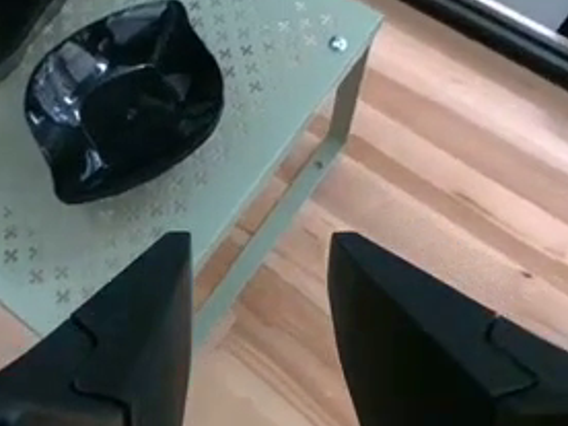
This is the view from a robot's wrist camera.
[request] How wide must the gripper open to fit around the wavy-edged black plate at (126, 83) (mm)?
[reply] 89 mm.
